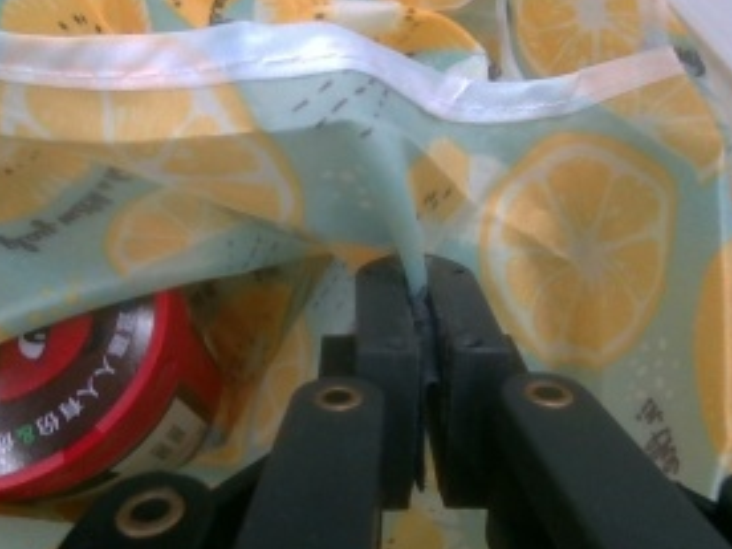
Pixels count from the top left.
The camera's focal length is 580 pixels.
**Question:** Which has the larger distance to the camera, the spot at (327, 210) or the spot at (372, 372)?
**Answer:** the spot at (327, 210)

**Question:** Who's farther from the camera here, the spot at (470, 218) or the spot at (430, 319)?
**Answer:** the spot at (470, 218)

**Question:** Say the depth of the spot at (505, 399). I need it in cm.
**Answer:** about 6.9cm

**Question:** What distance is there between the spot at (372, 372) and the spot at (322, 393)? I need it in cm.
**Answer:** about 0.9cm

**Question:** How far back from the lens is the spot at (285, 51)? I need it in cm.
**Answer:** about 8.7cm

**Question:** what is distance of the spot at (322, 393) to the camera
I need it in cm.
**Answer:** about 6.9cm

**Question:** Between the spot at (470, 218) and the spot at (285, 51), what's the distance? I need it in cm.
**Answer:** about 4.6cm

